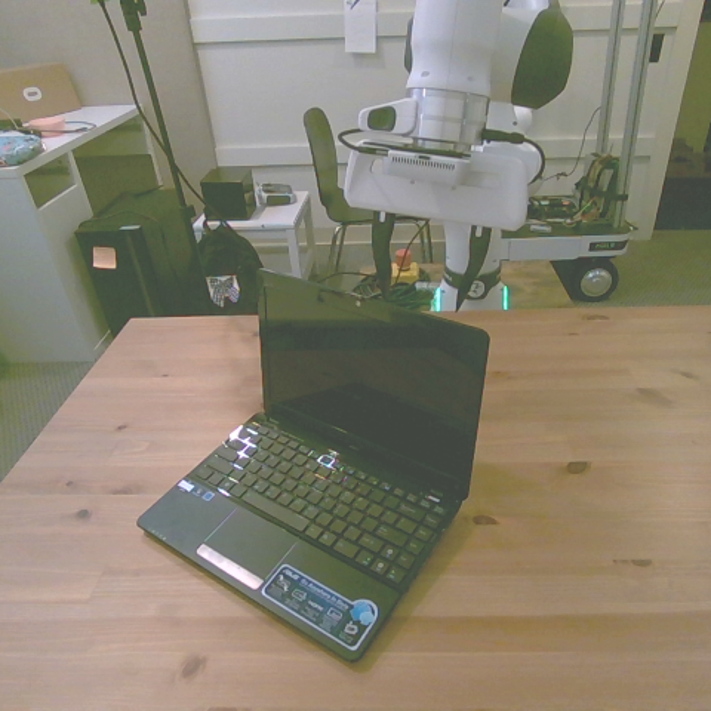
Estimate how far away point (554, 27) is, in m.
0.59
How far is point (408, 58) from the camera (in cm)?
60.4
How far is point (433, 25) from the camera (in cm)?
53.1
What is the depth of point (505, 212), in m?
0.58
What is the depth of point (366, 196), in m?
0.62
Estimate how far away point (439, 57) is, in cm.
53.9
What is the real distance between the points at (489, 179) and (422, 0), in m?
0.17
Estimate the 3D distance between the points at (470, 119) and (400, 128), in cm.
6.9
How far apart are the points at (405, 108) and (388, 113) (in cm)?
1.8
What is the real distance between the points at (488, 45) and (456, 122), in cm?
7.3
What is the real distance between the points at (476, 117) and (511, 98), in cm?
10.7
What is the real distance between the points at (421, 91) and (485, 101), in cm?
6.3
